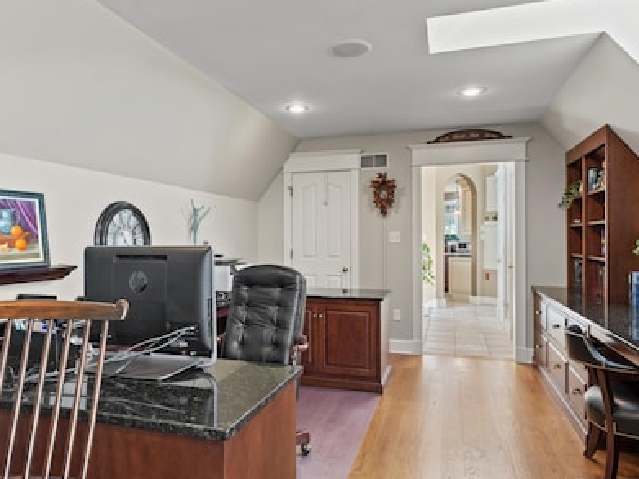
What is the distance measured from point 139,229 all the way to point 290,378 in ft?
8.00

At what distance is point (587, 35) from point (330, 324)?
2852 millimetres

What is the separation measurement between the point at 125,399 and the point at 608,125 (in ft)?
12.5

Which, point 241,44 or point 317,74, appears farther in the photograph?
point 317,74

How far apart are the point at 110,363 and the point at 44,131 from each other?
5.06ft

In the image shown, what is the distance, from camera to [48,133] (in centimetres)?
266

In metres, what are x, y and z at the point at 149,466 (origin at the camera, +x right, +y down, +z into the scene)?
(-0.48, 0.64, 1.34)

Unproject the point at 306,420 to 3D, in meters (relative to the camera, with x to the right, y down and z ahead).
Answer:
(-0.11, 1.35, 3.66)

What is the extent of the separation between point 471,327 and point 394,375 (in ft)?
9.11

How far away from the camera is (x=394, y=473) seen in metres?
2.87

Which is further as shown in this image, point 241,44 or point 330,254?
point 330,254

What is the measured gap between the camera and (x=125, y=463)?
1364 millimetres

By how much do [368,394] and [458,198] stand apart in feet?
23.8

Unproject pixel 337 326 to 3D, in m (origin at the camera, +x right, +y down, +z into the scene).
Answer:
(0.14, 0.77, 4.37)

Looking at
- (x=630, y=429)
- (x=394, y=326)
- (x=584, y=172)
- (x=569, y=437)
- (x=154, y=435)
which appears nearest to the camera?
(x=154, y=435)

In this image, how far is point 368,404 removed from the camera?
4.00m

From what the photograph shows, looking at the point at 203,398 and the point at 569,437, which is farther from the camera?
the point at 569,437

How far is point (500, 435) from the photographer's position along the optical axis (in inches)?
135

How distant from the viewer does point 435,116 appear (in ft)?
16.0

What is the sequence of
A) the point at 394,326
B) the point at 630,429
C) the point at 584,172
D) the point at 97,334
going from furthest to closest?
the point at 394,326, the point at 584,172, the point at 630,429, the point at 97,334

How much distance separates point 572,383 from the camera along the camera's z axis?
3.60 m

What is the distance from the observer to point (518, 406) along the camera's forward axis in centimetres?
401

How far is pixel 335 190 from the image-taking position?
18.9 feet
